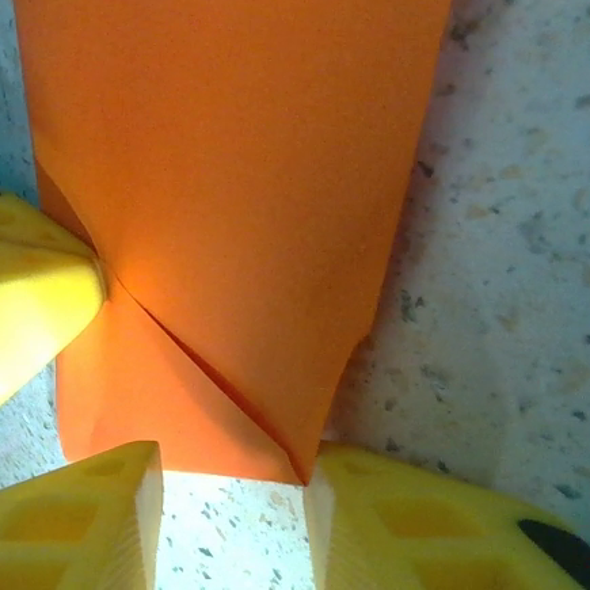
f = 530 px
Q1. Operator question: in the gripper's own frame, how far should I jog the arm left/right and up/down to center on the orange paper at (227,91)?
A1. 0.1 cm to the left, 6.1 cm up

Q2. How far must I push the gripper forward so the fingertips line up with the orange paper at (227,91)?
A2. about 1.6 cm

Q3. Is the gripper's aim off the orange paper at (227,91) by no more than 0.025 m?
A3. nope

